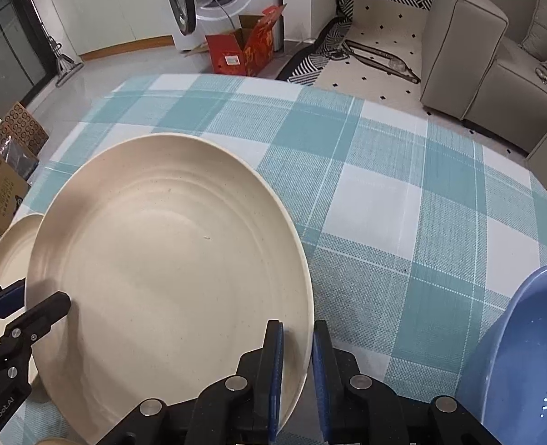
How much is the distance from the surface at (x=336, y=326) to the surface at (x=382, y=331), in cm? 3
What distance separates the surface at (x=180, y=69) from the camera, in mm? 1228
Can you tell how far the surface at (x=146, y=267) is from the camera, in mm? 157
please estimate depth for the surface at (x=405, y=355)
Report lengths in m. 0.17
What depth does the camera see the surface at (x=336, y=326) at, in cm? 18
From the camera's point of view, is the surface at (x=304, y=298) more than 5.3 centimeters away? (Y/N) Y
